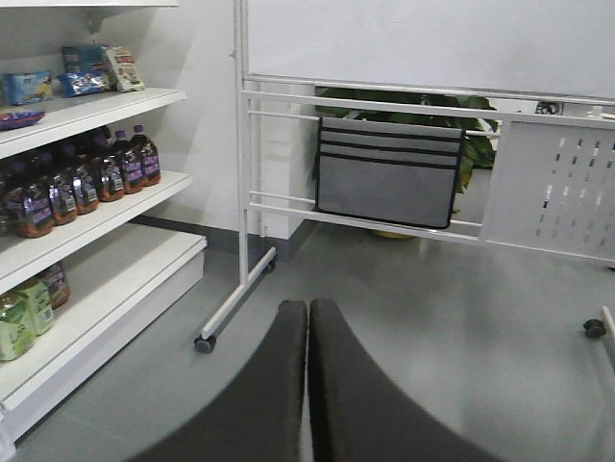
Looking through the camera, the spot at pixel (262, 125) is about 183.0 cm away.
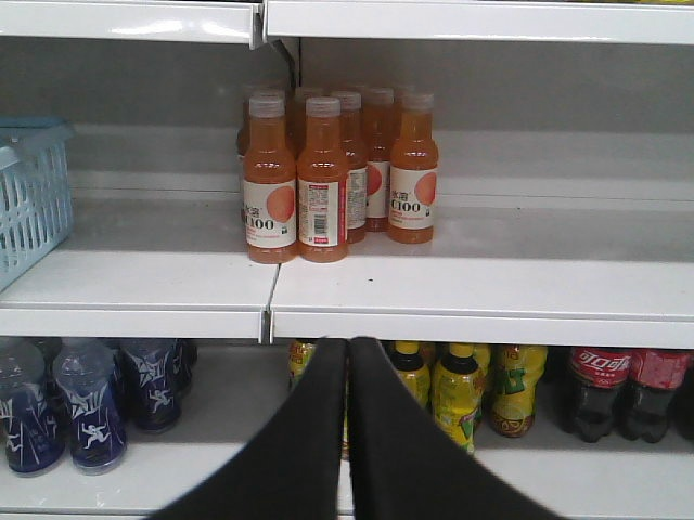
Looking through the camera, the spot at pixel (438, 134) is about 85.0 cm away.
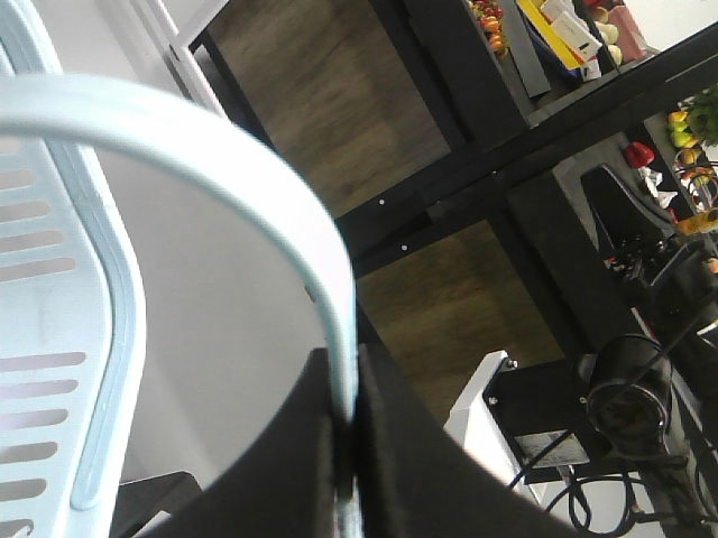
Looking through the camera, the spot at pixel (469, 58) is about 104.7 cm away.
